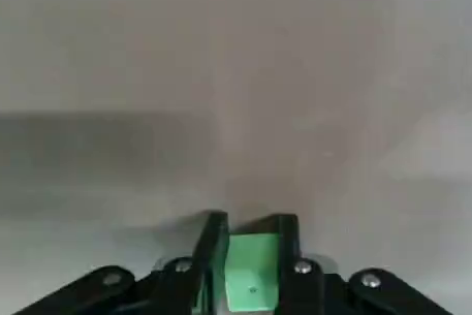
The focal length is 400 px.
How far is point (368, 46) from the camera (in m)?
0.12
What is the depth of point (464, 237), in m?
0.14
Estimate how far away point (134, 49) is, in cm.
13.1
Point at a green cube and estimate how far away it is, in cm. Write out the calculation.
Pixel: (252, 281)
Edges: (252, 233), (252, 311)
Span in the image = 311 − 233 = 78 px
True span ≈ 2.7 cm
Depth = focal length × true span / span in the image = 400 × 2.7 / 78 = 13.8 cm
